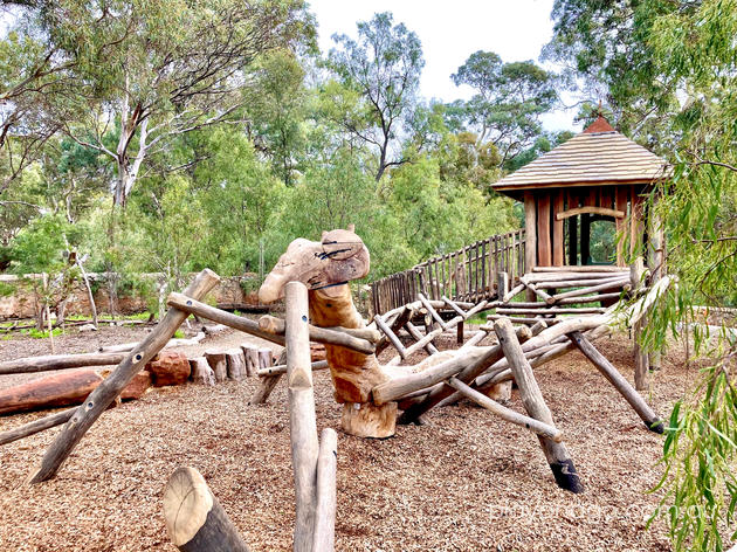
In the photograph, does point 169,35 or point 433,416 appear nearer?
point 433,416

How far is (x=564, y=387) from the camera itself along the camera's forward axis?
6223 millimetres

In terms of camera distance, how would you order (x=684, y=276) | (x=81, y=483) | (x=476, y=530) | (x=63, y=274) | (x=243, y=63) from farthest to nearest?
(x=243, y=63), (x=63, y=274), (x=81, y=483), (x=476, y=530), (x=684, y=276)

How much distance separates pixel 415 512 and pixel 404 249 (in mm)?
10152

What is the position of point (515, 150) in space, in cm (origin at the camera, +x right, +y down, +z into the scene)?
(833, -714, 2789)

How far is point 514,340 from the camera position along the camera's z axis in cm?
342

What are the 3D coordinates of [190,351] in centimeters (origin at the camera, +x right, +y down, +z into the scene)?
(-339, 143, 934)

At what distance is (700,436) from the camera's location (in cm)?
143

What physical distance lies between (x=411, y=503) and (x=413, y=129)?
2026cm

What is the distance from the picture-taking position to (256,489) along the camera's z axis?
10.4 feet

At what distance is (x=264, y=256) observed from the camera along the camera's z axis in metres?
14.0

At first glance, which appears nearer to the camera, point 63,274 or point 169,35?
point 63,274

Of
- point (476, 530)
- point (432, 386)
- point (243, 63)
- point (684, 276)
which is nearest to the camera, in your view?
point (684, 276)

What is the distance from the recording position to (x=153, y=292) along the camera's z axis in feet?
40.0

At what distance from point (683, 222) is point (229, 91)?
20911 millimetres

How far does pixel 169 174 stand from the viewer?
70.5 ft

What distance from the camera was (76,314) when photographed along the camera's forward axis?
15.0m

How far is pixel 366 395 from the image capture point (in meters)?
3.88

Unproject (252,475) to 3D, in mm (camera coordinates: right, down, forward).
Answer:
(-803, 1377, 3393)

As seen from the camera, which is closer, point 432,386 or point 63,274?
point 432,386

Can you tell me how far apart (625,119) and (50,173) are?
1065 inches

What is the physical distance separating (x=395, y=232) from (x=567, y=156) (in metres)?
5.06

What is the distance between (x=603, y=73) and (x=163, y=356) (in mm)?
15245
